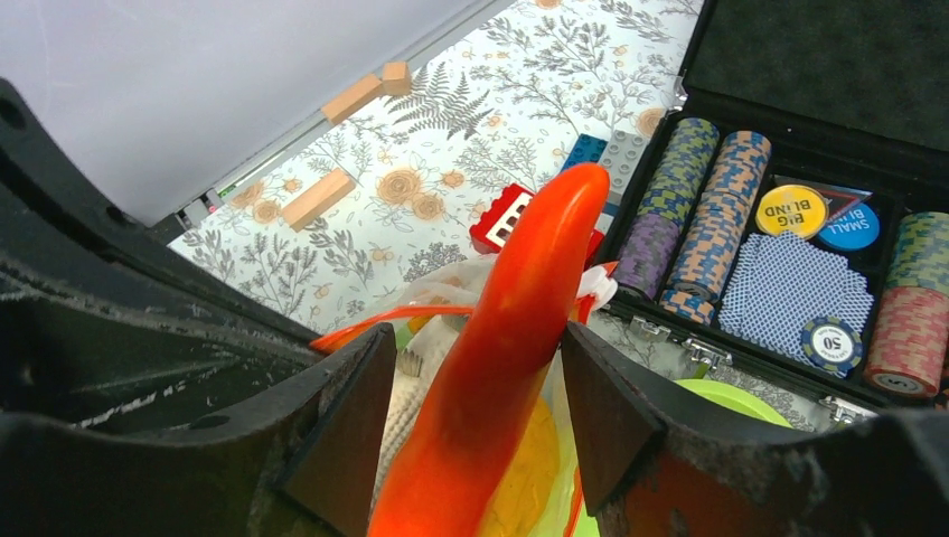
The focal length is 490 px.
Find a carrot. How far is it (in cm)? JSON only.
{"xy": [452, 459], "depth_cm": 14.6}
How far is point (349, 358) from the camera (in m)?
0.110
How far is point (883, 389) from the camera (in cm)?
34.3
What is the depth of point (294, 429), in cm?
7.5
